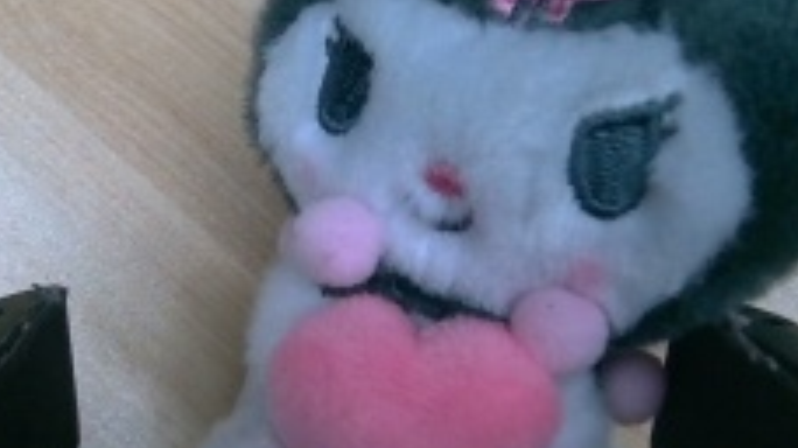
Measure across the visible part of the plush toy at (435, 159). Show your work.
True span ≈ 6.1 cm
Endpoints: (254, 81), (752, 296)
Apparent span = √((752 − 254)² + (296 − 81)²) = 542 px
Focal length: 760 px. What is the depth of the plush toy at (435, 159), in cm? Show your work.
Depth = focal length × true span / apparent span = 760 × 6.1 / 542 = 8.6 cm
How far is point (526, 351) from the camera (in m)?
0.085
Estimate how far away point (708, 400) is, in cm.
8.2
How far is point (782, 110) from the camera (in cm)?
7.6
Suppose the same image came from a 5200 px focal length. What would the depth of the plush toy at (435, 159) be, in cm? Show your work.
Depth = focal length × true span / apparent span = 5200 × 6.1 / 542 = 58.5 cm
